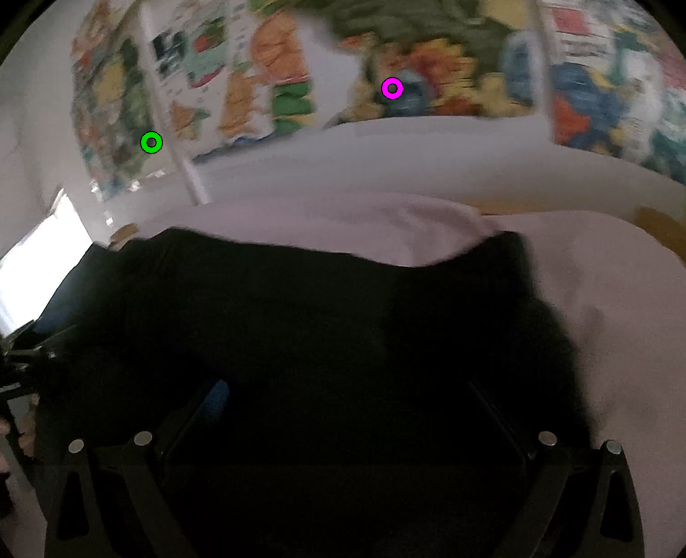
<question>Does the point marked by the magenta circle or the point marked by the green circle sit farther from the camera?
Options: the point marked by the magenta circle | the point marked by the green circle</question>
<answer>the point marked by the green circle</answer>
